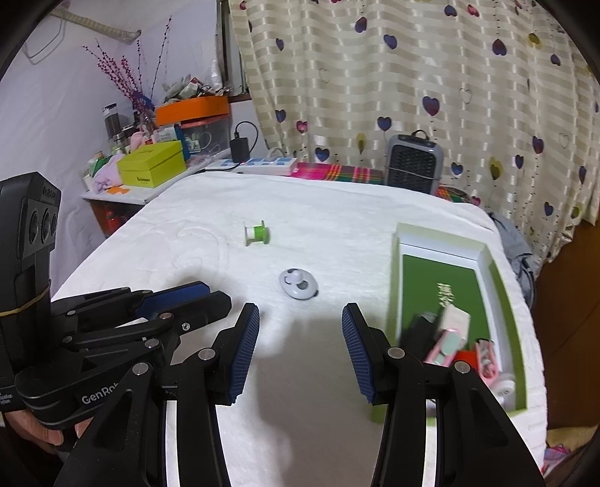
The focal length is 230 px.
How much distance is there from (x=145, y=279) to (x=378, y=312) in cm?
30.7

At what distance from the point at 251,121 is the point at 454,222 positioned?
0.794m

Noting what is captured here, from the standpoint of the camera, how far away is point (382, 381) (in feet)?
0.219

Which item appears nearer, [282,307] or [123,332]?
[123,332]

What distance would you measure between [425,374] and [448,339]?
11.3 cm

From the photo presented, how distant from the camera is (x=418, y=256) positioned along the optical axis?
284 millimetres

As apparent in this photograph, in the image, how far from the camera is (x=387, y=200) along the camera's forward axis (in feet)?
1.319

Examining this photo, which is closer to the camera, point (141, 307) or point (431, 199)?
point (141, 307)

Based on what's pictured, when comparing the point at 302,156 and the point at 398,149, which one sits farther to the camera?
the point at 302,156

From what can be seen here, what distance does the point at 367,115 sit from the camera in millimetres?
589

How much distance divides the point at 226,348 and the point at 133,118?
139.9 cm

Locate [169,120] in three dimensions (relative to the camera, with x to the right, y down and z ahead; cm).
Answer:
(-48.6, -49.4, 66.6)

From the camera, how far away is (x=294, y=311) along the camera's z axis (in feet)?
0.769

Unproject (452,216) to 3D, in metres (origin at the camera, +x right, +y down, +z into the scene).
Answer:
(0.281, -0.063, 0.350)

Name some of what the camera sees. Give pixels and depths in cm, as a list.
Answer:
- small green-and-white spool (257, 232): 31.8 cm
- round grey plastic disc (298, 285): 24.1 cm
- white bedcover (338, 210): 37.9 cm
- open green-and-white cardboard box (396, 285): 22.1 cm
- white textured blanket (319, 210): 38.1 cm

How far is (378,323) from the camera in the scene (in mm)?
215

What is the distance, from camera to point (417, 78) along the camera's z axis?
18.85 inches

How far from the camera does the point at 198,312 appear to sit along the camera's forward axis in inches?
4.83
